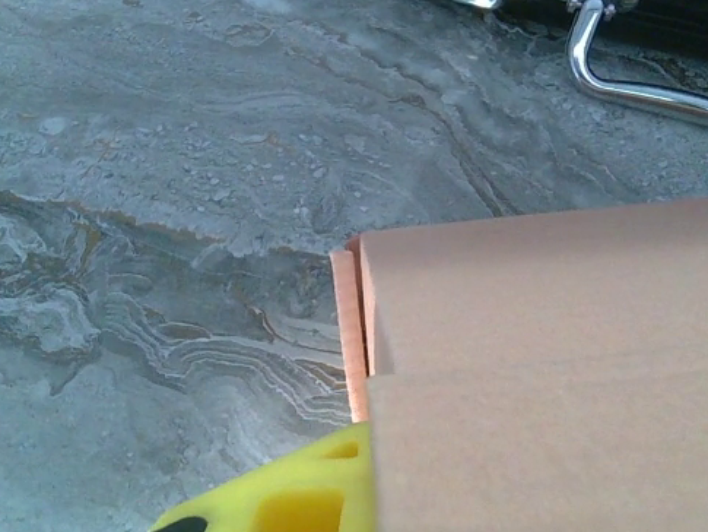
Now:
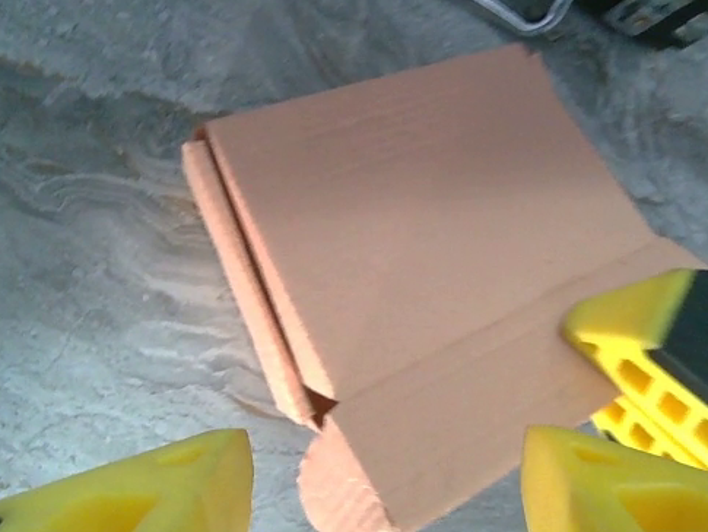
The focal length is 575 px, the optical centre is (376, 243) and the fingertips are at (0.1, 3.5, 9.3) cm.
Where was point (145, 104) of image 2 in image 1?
[289, 260]
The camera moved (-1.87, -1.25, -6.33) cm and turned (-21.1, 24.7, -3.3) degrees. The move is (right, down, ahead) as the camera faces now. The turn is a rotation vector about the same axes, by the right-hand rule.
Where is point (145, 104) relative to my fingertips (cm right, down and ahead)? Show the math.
Same point in image 1: (289, 260)
Lens distortion: small
Without the rotation = (289, 260) rotated by (21.1, -24.7, 3.3) degrees = (-16, 3)
Parallax in x = -16 − 145 = -161 px
Pixels from centre = -16 − 376 = -392 px
Depth = (focal length × move right − pixels from centre × move ahead) ÷ parallax = (575 × (-1.87) − (-392) × (-6.33)) ÷ (-161) = (-1075.25 − 2481.36) ÷ (-161) = -3556.61 ÷ (-161) = 22.1 cm
Right of the camera = (x − centre x) × depth ÷ focal length = (145 − 376) × 22.1 ÷ 575 = -8.9 cm
Down from the camera = (y − centre y) × depth ÷ focal length = (104 − 243) × 22.1 ÷ 575 = -5.3 cm
Offset = (right, down, depth) − fingertips = (-8.9, -5.3, 22.1) − (0.1, 3.5, 9.3) = (-9.0, -8.8, 12.8) cm
Would closing now pinch that exact spot? no
